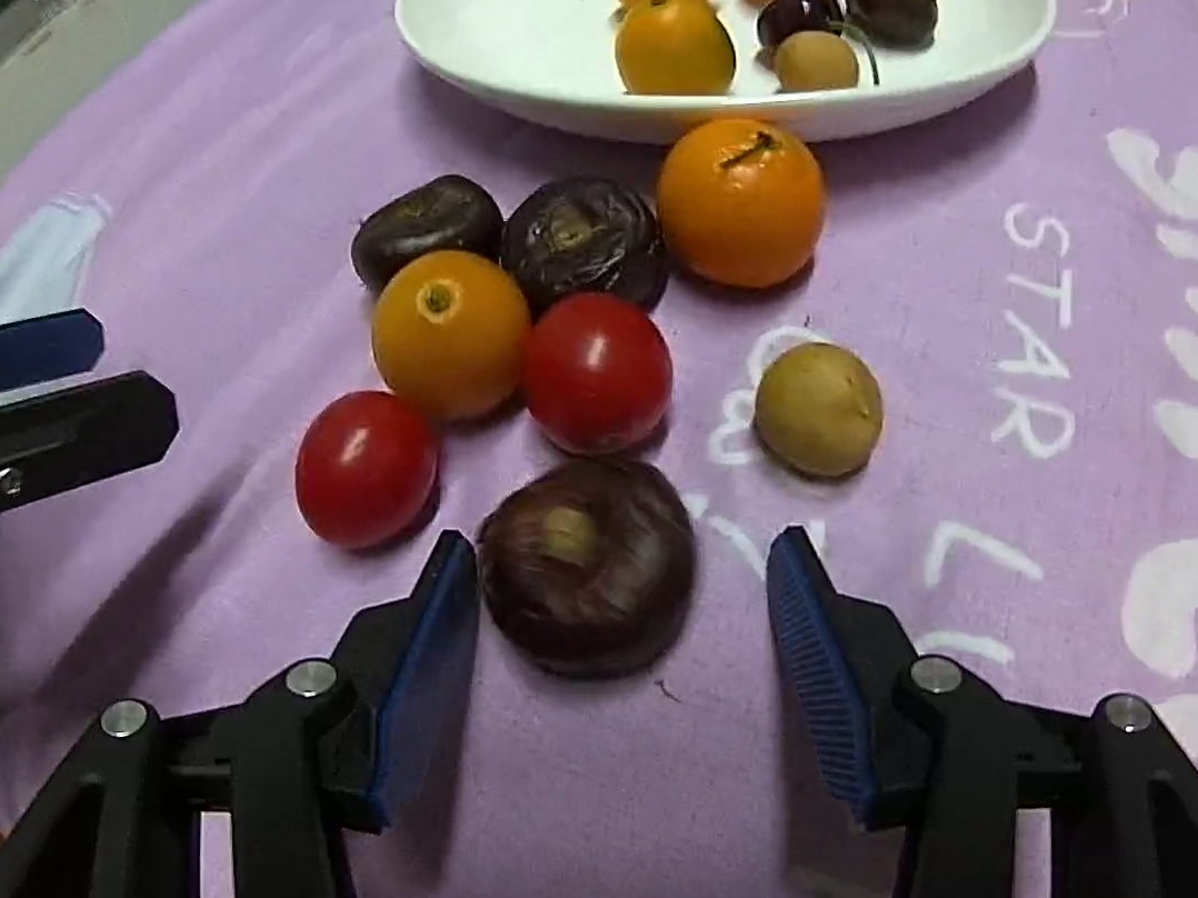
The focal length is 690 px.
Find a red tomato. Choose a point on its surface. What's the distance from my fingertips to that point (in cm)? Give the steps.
Where the fingertips would meet: pixel (632, 562), depth ≈ 12.9 cm
Red tomato: pixel (598, 372), depth ≈ 12.7 cm
Forward = object depth - fingertip depth = 12.7 - 12.9 = -0.2 cm
Right of the fingertips ≈ -0.6 cm
Down from the fingertips ≈ -3.7 cm
Total distance = √(forward² + right² + down²) = √((-0.2)² + (-0.6)² + (-3.7)²) = 3.8 cm
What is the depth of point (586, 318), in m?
0.13
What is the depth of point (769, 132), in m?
0.14
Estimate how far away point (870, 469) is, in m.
0.13
